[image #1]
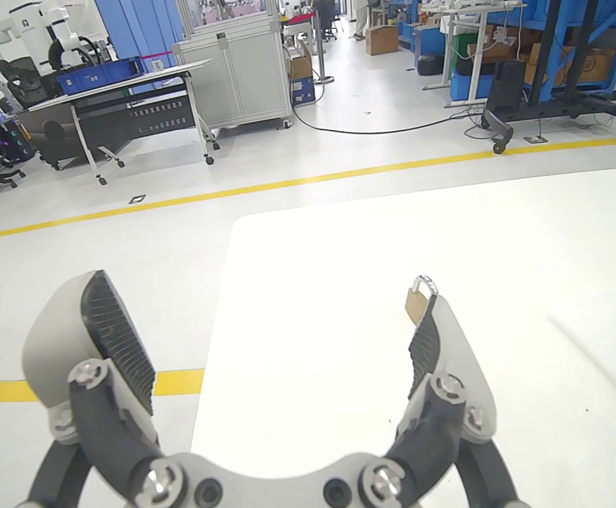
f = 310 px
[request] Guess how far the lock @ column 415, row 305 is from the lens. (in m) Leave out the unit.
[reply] 0.3
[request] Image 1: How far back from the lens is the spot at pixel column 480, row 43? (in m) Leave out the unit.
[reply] 2.6
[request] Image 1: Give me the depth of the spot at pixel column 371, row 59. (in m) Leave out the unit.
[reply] 4.8
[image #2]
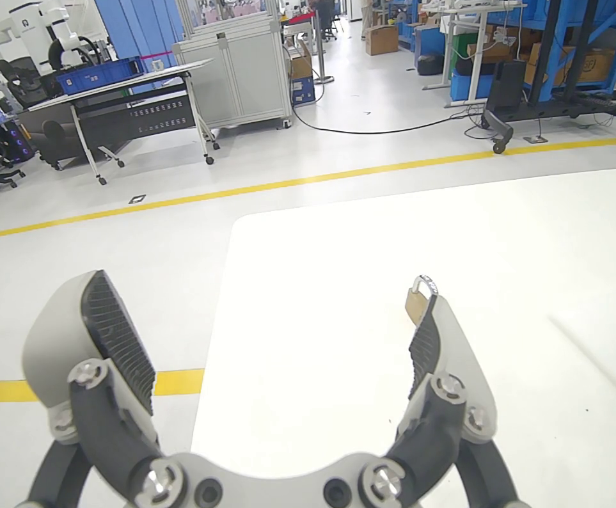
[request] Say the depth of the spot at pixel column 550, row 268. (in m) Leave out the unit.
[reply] 0.4
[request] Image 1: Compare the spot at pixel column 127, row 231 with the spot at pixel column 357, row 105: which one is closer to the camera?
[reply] spot at pixel column 127, row 231
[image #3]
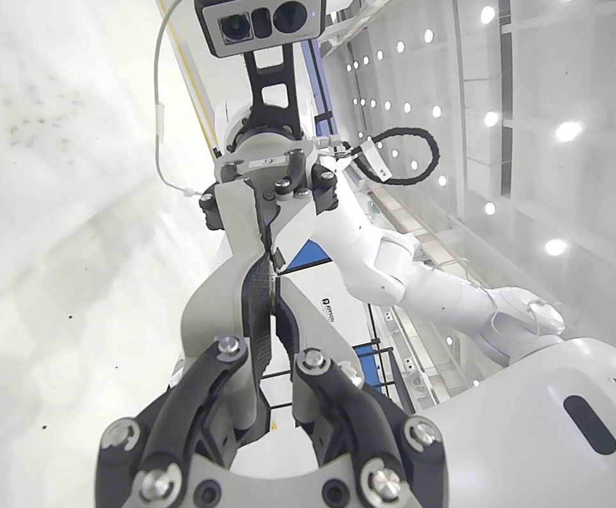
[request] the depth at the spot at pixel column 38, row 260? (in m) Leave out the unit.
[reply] 0.2
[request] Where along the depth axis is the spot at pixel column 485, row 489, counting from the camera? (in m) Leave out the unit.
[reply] 0.3
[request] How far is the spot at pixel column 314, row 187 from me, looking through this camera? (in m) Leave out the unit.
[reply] 0.2
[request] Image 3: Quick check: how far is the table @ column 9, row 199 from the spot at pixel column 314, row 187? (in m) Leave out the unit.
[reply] 0.2
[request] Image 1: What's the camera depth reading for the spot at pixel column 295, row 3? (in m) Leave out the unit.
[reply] 5.0
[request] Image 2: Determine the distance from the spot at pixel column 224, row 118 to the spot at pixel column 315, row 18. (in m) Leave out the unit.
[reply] 2.2
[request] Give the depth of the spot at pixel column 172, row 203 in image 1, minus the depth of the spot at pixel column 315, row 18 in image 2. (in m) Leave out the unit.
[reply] -1.9
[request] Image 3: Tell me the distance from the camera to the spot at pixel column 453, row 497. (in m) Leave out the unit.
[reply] 0.3
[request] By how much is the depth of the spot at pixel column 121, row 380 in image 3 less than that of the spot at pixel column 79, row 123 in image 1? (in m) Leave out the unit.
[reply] 2.4
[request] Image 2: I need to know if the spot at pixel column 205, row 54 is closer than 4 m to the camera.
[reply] Yes.
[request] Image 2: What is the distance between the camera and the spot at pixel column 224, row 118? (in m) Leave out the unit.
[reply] 3.1
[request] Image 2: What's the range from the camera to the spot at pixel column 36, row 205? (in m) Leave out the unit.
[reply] 2.7
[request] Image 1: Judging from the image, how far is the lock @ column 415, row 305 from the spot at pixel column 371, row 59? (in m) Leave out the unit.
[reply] 5.4
